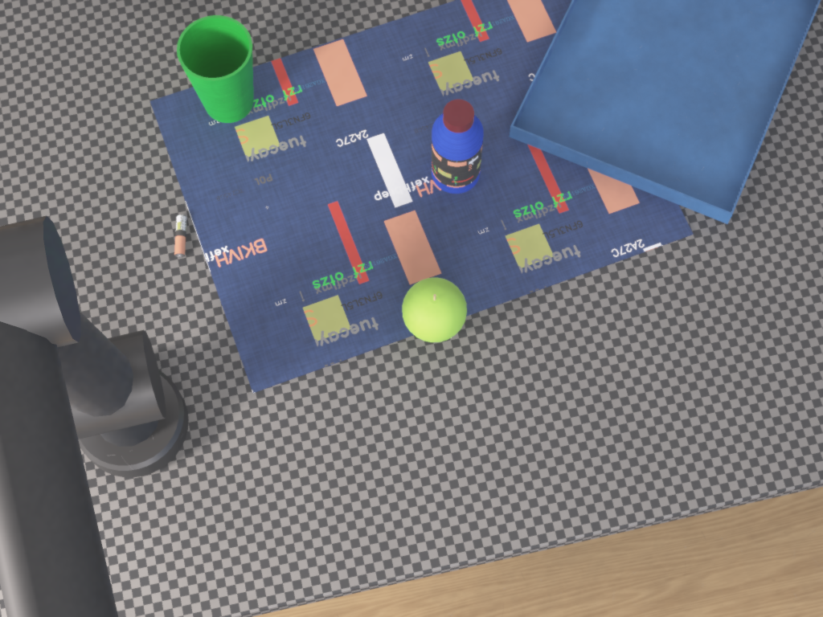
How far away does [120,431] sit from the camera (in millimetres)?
1227

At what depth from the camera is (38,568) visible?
0.78 m

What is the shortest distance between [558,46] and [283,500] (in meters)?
0.57

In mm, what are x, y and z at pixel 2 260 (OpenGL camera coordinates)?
(-245, 29, -805)

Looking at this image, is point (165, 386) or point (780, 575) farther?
point (780, 575)

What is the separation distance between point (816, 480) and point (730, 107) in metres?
0.41

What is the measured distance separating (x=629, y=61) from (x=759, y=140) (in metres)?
0.16

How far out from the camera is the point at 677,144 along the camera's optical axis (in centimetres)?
141.7

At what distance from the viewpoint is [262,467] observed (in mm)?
1302

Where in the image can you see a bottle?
[456,148]

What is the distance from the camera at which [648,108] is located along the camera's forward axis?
1.43m

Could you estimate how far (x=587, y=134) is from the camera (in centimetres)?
142.2

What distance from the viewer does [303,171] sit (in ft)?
4.64

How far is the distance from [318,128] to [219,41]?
138mm

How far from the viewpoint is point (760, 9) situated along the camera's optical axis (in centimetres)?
147.6

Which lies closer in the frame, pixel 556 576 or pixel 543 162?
pixel 543 162

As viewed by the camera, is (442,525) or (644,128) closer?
(442,525)

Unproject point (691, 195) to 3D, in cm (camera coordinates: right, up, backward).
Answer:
(29.1, 11.7, -139.6)
